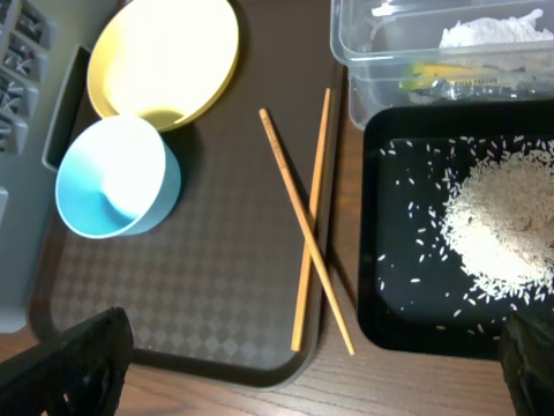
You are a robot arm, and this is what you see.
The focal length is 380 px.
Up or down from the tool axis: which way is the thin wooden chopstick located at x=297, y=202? Down.
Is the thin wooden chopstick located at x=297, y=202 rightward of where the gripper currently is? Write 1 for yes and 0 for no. 0
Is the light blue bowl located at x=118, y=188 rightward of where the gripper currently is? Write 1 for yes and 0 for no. 0
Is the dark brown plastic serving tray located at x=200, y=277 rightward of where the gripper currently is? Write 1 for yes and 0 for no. 0
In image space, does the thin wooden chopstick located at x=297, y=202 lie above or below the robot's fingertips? Above.
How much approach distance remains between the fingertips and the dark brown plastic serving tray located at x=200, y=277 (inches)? 8.5 inches.
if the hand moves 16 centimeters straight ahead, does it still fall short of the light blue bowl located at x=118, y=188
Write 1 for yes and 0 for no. 1
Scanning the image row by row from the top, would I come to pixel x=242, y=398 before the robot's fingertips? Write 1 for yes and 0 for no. 0.
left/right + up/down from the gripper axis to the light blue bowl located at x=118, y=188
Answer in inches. 8.0 inches to the left, then 2.9 inches down.
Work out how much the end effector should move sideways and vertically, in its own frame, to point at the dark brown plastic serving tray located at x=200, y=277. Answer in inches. 4.1 inches to the left, then 5.2 inches down.
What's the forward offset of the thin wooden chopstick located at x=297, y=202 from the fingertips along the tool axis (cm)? 23.2 centimeters.
